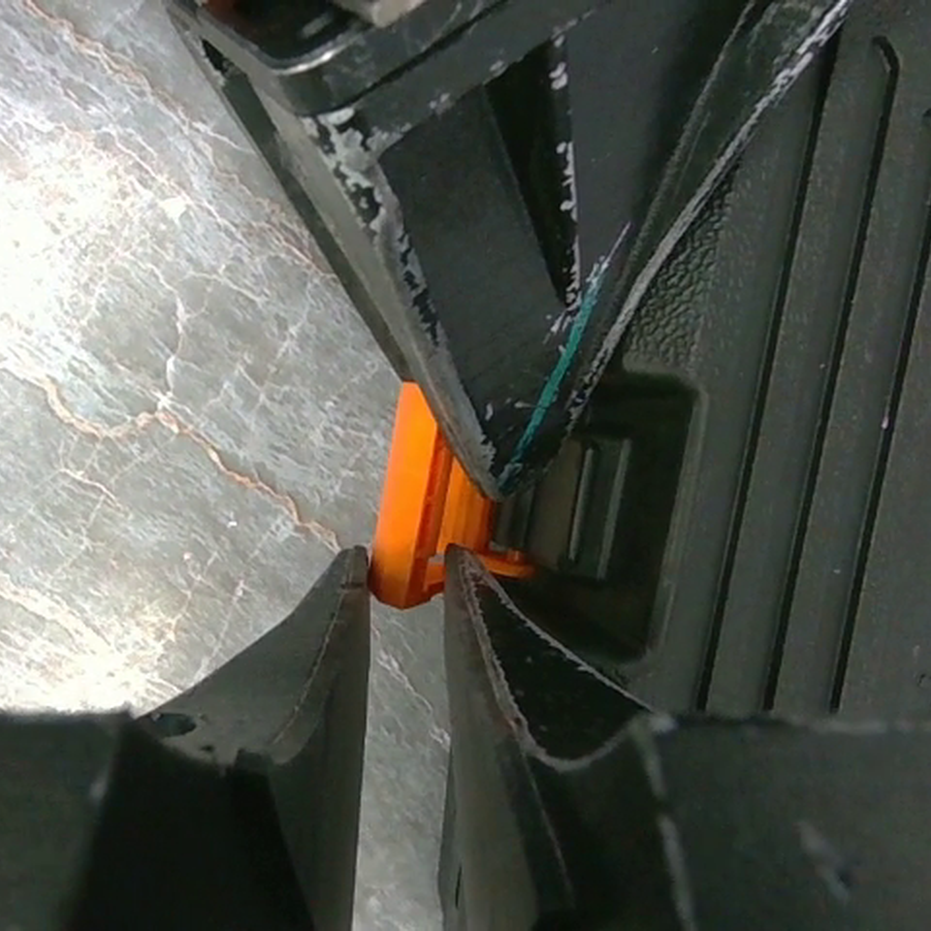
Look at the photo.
**Question:** In which direction and by how much should the end effector translate sideways to align with the orange latch seen at <433, 505>?
**Answer:** Right by 0.4 cm

**Question:** How far does the orange latch seen at <433, 505> lie from the point of view of this shot?
**Answer:** Around 14.4 cm

